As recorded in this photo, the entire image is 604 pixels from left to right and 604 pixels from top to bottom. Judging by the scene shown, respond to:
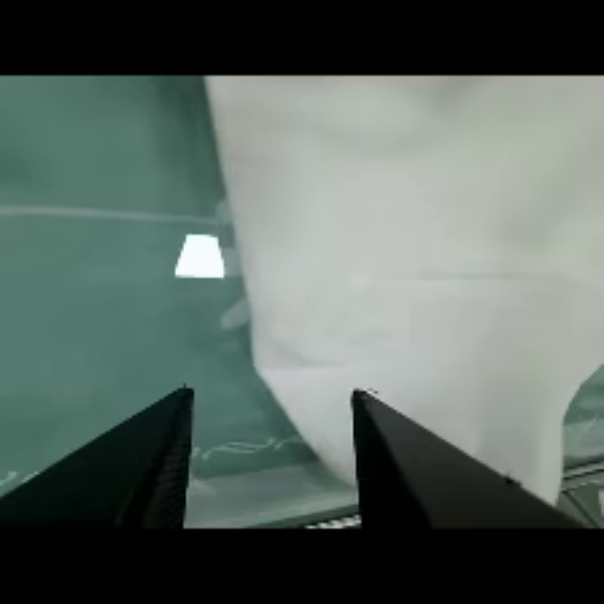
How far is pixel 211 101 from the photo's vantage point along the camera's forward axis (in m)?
0.174

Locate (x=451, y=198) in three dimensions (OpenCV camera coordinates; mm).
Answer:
(62, -42, 237)

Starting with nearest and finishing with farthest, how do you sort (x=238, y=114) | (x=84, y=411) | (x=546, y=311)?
(x=238, y=114)
(x=84, y=411)
(x=546, y=311)

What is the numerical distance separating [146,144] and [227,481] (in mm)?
176

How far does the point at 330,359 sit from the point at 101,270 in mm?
111

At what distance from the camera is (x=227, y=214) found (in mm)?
202

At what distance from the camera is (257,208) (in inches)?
8.07

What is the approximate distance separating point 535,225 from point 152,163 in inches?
6.58

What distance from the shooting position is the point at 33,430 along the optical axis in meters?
0.226

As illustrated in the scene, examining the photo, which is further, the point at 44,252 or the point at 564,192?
the point at 564,192

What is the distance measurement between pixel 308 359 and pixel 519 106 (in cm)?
12.2

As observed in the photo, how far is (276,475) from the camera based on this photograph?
0.313 meters

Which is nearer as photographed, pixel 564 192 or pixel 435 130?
pixel 435 130

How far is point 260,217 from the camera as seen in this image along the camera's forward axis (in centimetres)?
20.7

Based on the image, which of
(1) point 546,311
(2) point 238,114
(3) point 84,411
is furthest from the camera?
(1) point 546,311

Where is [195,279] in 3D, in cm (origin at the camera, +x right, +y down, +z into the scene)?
(-2.8, -1.1, 21.1)

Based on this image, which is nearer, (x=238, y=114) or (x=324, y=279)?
(x=238, y=114)

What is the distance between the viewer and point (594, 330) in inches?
13.76

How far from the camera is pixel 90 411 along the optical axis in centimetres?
23.2

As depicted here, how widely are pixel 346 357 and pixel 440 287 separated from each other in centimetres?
4.9

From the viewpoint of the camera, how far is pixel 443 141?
218 mm

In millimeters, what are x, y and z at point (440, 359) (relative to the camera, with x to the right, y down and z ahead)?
(75, 22, 305)

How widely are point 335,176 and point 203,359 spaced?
8.2cm
